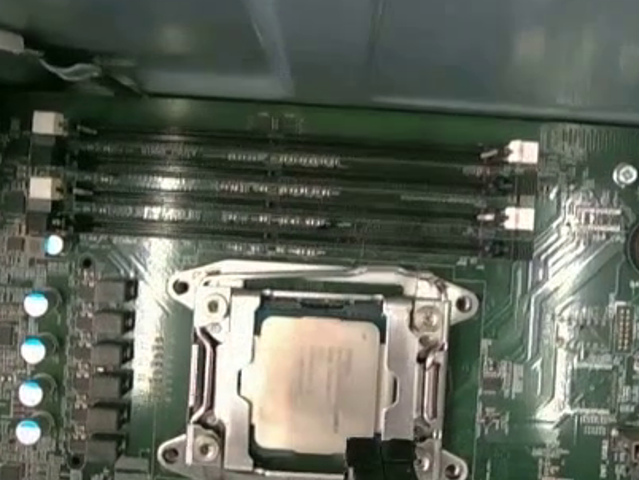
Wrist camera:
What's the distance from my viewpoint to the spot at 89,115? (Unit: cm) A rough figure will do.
21 centimeters
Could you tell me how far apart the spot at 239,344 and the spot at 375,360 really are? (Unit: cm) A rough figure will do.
4 centimeters
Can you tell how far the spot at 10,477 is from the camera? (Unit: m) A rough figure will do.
0.21 meters
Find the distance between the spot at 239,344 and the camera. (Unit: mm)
204 millimeters
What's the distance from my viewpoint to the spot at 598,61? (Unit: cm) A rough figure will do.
15 centimeters
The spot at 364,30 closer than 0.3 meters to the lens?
yes
